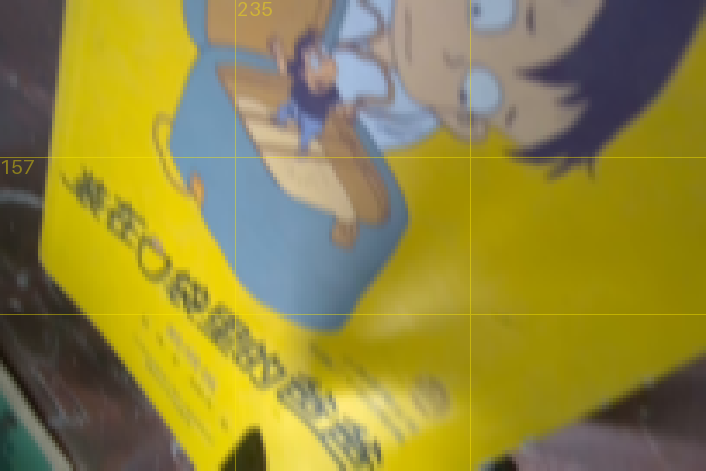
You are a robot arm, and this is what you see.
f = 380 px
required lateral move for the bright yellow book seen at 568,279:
right
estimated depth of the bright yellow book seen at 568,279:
0.066 m
